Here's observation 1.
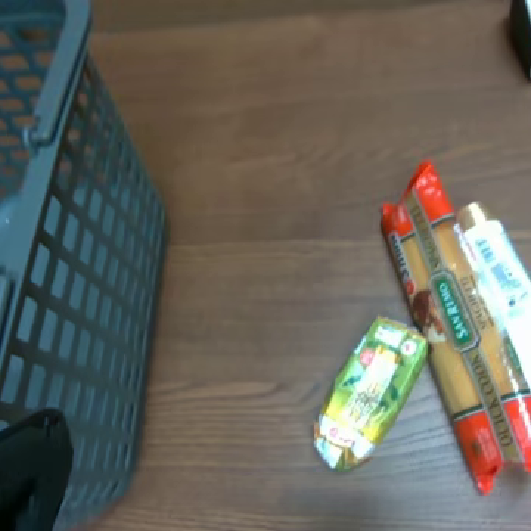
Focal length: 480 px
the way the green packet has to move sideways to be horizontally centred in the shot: left.
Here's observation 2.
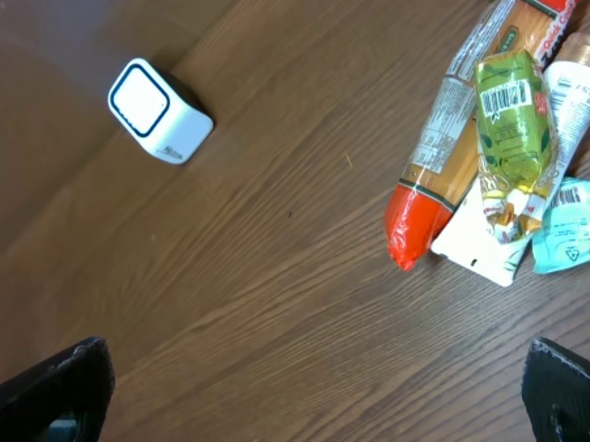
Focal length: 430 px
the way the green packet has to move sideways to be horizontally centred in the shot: left.
